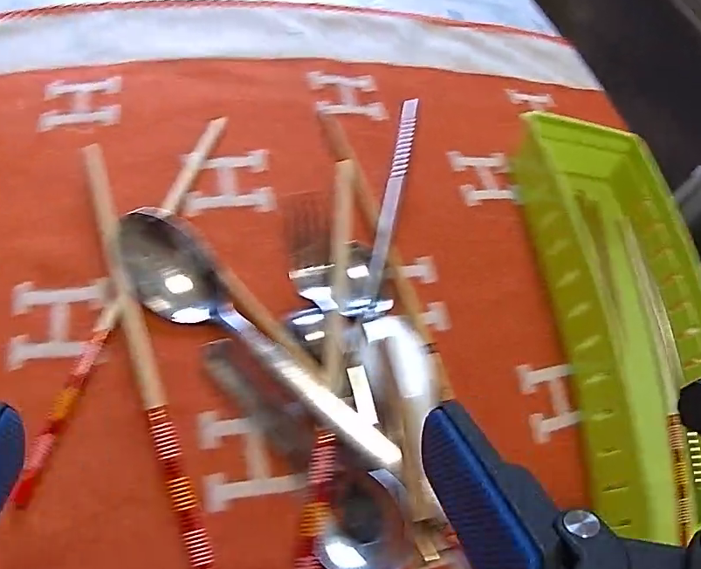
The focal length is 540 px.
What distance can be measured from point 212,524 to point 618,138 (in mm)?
369

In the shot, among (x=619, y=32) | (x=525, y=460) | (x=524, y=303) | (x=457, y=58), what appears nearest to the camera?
(x=525, y=460)

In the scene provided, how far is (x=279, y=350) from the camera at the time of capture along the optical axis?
0.806 feet

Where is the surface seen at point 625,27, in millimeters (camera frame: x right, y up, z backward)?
(472, 393, -719)

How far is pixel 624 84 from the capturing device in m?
0.75

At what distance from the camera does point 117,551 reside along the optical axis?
188mm

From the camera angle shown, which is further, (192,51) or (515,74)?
(515,74)

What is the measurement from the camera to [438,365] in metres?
0.27

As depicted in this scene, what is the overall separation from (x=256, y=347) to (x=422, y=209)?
0.14m

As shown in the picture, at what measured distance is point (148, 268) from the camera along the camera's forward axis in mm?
238

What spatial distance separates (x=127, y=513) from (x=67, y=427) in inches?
1.85

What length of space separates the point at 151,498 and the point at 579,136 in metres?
0.35

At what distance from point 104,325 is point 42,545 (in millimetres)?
106

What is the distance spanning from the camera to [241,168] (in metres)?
0.30

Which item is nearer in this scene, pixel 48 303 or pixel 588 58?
pixel 48 303

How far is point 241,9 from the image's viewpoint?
1.215 ft

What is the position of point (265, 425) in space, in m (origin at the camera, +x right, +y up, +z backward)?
(-0.036, -0.063, -0.234)

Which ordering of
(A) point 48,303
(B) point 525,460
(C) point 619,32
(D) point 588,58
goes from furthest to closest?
1. (D) point 588,58
2. (C) point 619,32
3. (B) point 525,460
4. (A) point 48,303

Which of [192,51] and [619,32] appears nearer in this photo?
[192,51]

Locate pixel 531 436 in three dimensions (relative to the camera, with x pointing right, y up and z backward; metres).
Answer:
(0.101, -0.081, -0.274)

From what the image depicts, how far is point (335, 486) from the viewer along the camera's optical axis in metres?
0.22

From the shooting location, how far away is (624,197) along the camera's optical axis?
0.38m

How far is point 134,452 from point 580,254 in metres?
0.25
